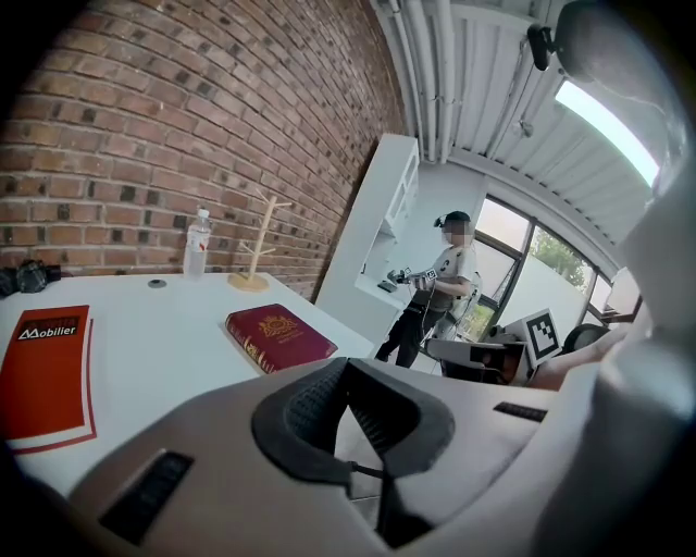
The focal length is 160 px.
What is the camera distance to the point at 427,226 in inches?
79.95

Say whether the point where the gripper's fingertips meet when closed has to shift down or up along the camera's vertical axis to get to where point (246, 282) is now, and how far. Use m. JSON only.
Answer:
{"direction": "up", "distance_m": 0.044}

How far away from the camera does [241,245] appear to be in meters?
0.619

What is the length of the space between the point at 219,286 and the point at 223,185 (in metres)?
0.349

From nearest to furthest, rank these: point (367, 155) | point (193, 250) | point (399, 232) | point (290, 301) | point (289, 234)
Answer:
1. point (193, 250)
2. point (290, 301)
3. point (289, 234)
4. point (367, 155)
5. point (399, 232)

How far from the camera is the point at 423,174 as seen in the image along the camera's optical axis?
1.983 meters

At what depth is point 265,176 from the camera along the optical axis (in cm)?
56.3

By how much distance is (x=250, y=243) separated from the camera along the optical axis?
2.143 ft

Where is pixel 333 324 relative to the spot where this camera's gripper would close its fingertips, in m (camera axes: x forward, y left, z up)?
(0.453, 0.049, -0.105)

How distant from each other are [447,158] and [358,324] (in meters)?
2.481

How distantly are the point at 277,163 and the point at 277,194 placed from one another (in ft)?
0.432

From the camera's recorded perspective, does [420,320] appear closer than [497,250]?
Yes

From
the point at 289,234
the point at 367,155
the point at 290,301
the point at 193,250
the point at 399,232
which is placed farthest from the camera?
the point at 399,232

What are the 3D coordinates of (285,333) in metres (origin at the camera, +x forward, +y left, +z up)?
(0.348, 0.134, -0.121)

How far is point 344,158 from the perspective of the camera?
34.87 inches

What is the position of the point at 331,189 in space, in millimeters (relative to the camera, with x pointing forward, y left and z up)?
(938, 86, 556)

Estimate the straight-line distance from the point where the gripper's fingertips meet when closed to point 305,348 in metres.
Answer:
0.254

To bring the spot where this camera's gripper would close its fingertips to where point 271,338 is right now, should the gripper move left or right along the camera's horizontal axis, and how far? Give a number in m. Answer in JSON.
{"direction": "left", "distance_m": 0.160}

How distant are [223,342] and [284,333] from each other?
137mm

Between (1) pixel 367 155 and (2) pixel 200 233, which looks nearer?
(2) pixel 200 233

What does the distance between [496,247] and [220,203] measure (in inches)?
118.52

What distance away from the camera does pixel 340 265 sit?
117.6cm

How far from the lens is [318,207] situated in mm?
921

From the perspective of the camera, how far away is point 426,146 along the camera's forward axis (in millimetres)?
1645

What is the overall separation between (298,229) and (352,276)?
1.610 feet

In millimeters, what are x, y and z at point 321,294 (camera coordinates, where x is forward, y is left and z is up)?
(1260, 183, -113)

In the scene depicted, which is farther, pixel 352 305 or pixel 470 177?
pixel 470 177
